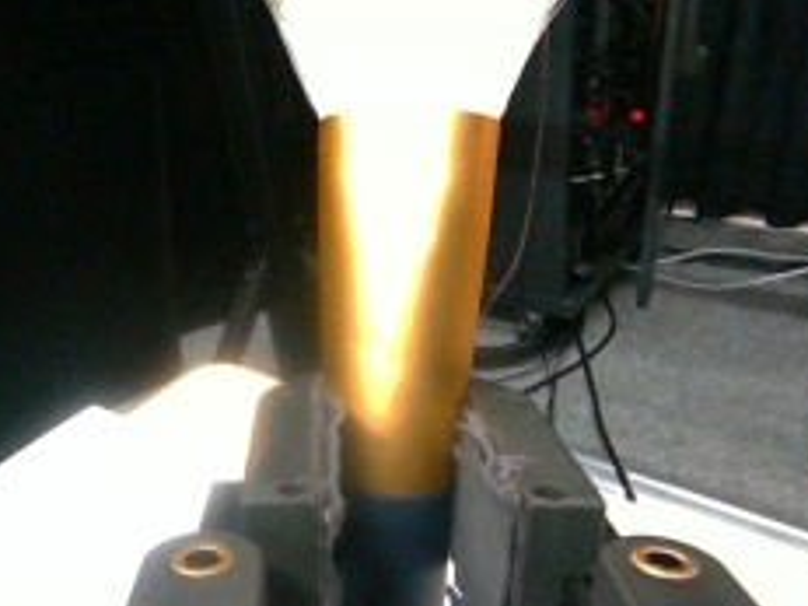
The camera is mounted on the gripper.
what is distance of the gold ferrule to the camera
8.3 cm

What does the gold ferrule measure lengthwise?
4.4 cm

What would you say the width of the gold ferrule is?
1.8 cm

